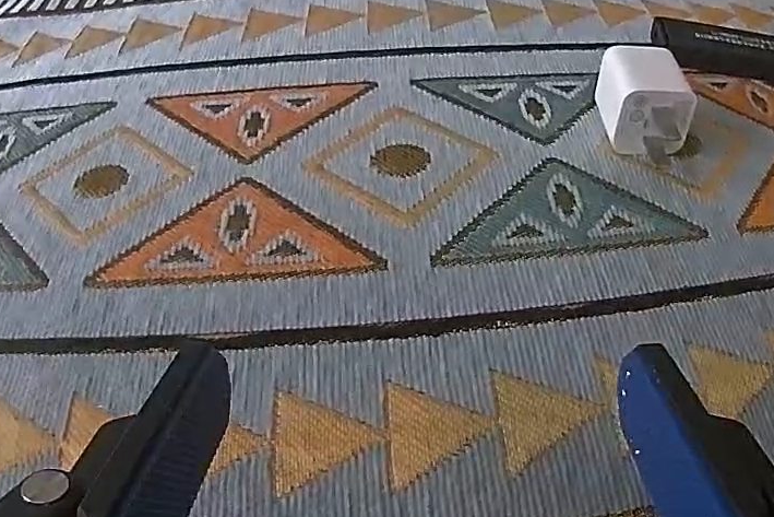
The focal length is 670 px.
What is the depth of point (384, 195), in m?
0.202
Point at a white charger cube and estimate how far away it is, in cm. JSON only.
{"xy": [645, 101], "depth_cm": 20.6}
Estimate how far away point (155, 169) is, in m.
0.207
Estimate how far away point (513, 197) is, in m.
0.203
